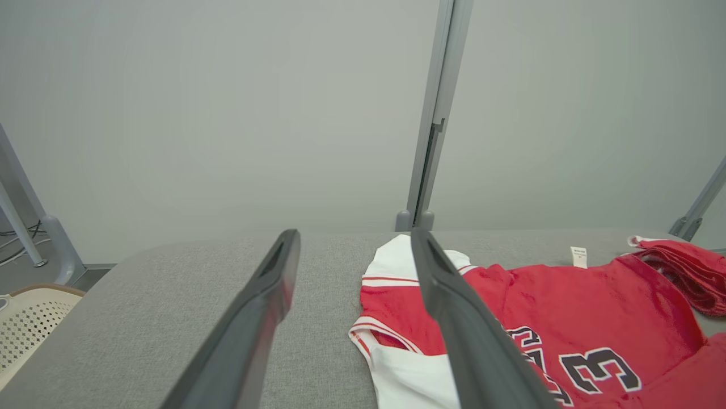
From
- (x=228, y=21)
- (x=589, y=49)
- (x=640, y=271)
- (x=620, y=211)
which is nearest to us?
(x=640, y=271)

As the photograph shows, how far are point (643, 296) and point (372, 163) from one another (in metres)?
0.57

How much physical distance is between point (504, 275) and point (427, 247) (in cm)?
29.6

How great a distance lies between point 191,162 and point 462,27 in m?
0.70

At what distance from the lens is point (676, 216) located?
0.95 metres

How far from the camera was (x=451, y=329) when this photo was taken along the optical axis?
7.2 cm

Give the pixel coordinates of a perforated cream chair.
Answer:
[28, 324]

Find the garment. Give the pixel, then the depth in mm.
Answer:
[567,307], 332 mm

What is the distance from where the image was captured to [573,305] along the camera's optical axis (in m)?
0.33

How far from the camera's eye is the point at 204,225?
2.487ft

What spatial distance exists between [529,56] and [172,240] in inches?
40.74

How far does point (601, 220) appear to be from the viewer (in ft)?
3.02

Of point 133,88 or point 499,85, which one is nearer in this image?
point 133,88

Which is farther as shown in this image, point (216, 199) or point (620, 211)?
point (620, 211)

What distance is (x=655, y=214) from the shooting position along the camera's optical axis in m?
0.93

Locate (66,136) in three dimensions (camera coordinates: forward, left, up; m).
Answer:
(0.594, 0.680, 0.183)

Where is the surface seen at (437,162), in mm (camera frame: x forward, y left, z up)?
(752, -196, 149)

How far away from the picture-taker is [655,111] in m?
0.74

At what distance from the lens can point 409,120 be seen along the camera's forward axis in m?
0.69
